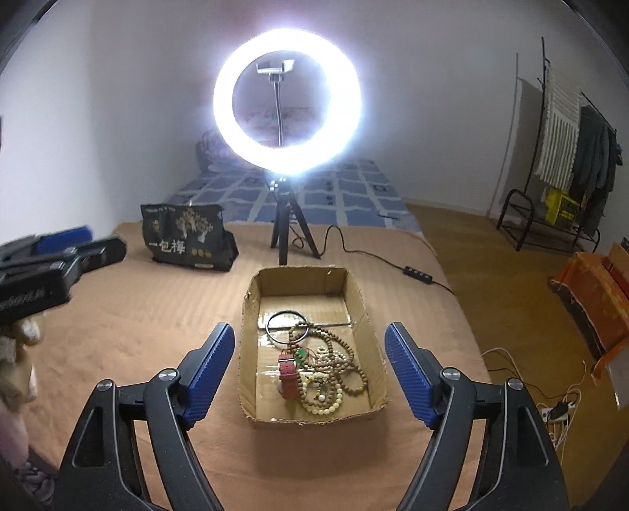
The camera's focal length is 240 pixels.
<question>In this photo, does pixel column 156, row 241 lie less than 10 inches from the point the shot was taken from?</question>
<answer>No</answer>
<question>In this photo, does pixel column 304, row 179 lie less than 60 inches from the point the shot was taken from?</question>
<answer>Yes</answer>
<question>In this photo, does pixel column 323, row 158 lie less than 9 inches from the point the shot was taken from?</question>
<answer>No</answer>
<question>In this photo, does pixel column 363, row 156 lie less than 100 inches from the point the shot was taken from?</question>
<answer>Yes</answer>
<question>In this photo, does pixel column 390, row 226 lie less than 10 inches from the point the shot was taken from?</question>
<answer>No</answer>
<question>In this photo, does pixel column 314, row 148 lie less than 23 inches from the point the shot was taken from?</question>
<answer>Yes</answer>
